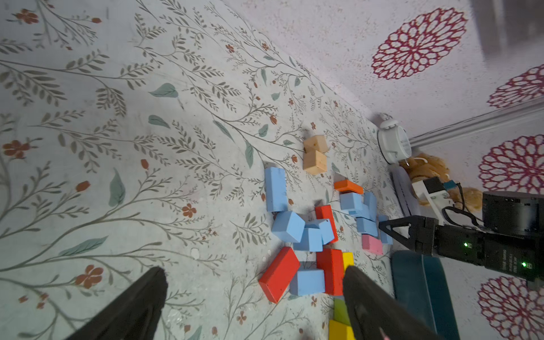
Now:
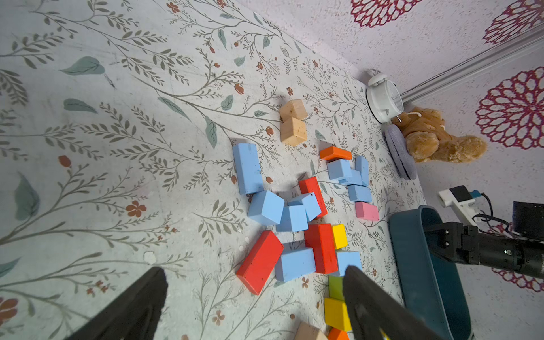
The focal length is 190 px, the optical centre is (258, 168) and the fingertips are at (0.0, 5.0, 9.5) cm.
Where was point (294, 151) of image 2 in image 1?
[313, 179]
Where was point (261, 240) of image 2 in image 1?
[282, 254]
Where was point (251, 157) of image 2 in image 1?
[279, 180]
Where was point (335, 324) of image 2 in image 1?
out of view
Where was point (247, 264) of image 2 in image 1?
[269, 274]
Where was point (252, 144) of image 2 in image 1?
[281, 168]
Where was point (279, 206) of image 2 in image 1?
[301, 226]
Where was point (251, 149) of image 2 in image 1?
[280, 173]
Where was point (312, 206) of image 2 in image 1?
[327, 231]
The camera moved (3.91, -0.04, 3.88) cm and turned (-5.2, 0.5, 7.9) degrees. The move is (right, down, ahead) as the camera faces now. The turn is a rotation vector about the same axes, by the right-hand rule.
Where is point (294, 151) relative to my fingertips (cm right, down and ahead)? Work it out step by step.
Same point in image 1: (313, 179)
Lens distortion: small
Without the rotation = (313, 179) rotated by (5.2, -0.5, -7.9) degrees = (311, 154)
Parallax in x = 311 − 294 = 17 px
Pixels from centre = 311 − 258 = 53 px
Depth = (focal length × move right − pixels from centre × move ahead) / parallax = (190 × 3.91 − 53 × 3.88) / 17 = (742.9 − 205.64) / 17 = 537.26 / 17 = 31.6 cm
Right of the camera ≈ 5.9 cm
Down from the camera ≈ -2.6 cm
From the fingertips = (right, down, depth) − fingertips = (5.9, -2.6, 31.6) − (0.0, 5.0, 9.5) = (5.9, -7.6, 22.1) cm
Would closing now pinch that exact spot? no
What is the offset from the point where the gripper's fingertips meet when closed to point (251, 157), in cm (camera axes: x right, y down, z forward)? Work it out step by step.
Same point in image 1: (279, 180)
Lens distortion: small
Without the rotation = (279, 180) rotated by (5.2, -0.5, -7.9) degrees = (278, 160)
Parallax in x = 278 − 251 = 27 px
Pixels from centre = 278 − 258 = 20 px
Depth = (focal length × move right − pixels from centre × move ahead) / parallax = (190 × 3.91 − 20 × 3.88) / 27 = (742.9 − 77.6) / 27 = 665.3 / 27 = 24.6 cm
Right of the camera = (x − centre x) × depth / focal length = (251 − 258) × 24.6 / 190 = -0.9 cm
Down from the camera = (y − centre y) × depth / focal length = (157 − 168) × 24.6 / 190 = -1.4 cm
From the fingertips = (right, down, depth) − fingertips = (-0.9, -1.4, 24.6) − (0.0, 5.0, 9.5) = (-0.9, -6.4, 15.1) cm
Would closing now pinch that exact spot? no
